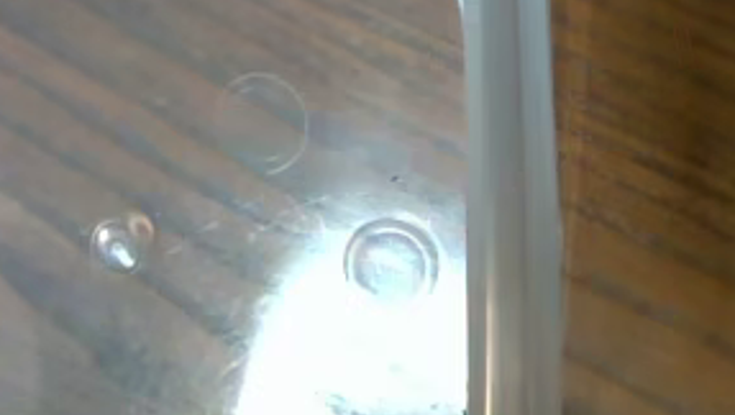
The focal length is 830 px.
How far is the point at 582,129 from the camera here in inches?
6.33

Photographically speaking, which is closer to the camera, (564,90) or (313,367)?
(564,90)

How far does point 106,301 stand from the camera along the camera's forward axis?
0.19 meters

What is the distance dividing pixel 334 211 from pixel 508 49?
4.9cm

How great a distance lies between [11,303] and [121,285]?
2.7cm

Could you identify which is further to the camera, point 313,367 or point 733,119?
point 313,367

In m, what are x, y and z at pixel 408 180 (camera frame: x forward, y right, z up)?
(0.171, 0.009, 0.006)

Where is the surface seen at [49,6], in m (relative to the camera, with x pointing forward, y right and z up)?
(0.191, -0.067, 0.043)

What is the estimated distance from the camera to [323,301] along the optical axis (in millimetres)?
179

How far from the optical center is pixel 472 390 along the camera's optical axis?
0.562 ft

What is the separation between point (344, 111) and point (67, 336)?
82 millimetres

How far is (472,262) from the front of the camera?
0.17m

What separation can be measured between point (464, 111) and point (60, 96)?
90 millimetres

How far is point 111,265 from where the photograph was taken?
0.633 ft

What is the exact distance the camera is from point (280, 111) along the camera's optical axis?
0.583ft

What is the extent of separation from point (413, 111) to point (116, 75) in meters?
0.07

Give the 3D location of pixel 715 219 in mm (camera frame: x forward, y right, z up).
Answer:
(154, 68, -2)

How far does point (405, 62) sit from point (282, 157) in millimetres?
33

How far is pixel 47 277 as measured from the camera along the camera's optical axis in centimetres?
19.8

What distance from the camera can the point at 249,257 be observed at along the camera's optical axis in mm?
183
